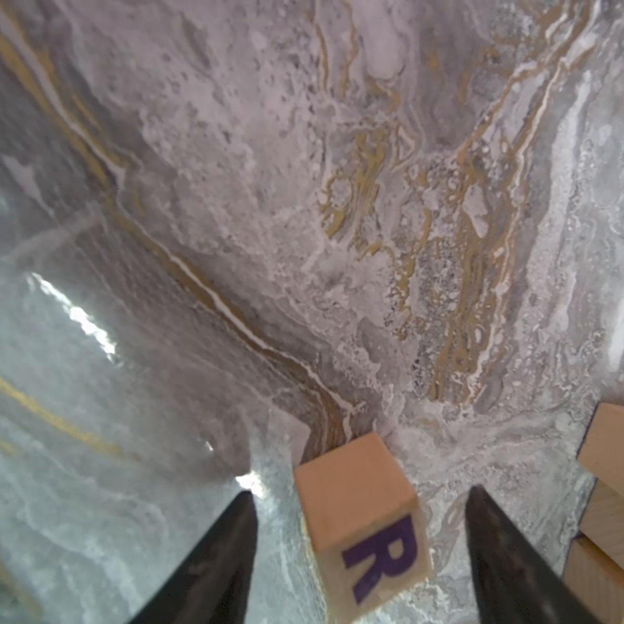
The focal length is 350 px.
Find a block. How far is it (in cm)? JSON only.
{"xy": [358, 495], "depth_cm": 9.6}
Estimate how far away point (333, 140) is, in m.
0.092
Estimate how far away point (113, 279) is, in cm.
8.2
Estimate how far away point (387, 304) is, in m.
0.109
